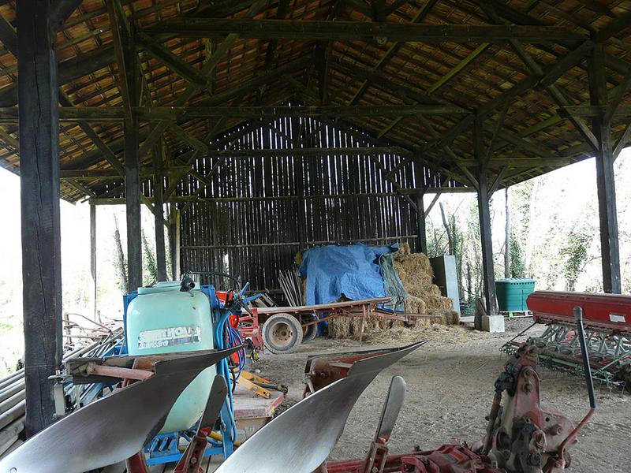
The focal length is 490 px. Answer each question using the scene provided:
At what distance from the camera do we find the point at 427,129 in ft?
42.3

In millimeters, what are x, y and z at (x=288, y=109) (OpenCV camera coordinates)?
(-519, -2412, 9391)

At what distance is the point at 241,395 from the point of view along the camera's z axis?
177 inches

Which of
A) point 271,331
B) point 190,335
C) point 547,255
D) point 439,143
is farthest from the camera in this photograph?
point 547,255

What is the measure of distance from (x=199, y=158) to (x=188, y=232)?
2179 millimetres

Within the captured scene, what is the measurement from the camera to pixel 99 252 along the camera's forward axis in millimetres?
30578

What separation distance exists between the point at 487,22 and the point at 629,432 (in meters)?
6.53

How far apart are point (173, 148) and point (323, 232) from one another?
4.93m

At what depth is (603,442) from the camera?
13.2ft

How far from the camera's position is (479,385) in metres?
6.07

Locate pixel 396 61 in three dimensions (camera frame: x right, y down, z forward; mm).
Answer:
(1771, -3828, 10797)

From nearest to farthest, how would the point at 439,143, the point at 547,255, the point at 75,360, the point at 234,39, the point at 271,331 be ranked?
the point at 75,360, the point at 234,39, the point at 271,331, the point at 439,143, the point at 547,255

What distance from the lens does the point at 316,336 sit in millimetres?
11383

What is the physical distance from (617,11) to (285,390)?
6524 millimetres

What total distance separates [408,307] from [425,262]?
73.5 inches

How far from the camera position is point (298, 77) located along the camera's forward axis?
13.6 meters

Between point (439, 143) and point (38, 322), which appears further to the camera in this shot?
point (439, 143)

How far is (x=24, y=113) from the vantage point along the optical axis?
132 inches

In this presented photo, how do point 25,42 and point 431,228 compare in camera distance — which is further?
point 431,228

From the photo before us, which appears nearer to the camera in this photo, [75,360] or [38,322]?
[75,360]

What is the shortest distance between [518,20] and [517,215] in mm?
15418

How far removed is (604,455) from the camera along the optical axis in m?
3.76

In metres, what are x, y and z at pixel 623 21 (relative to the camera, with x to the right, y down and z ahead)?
(4.11, -2.87, 6.57)
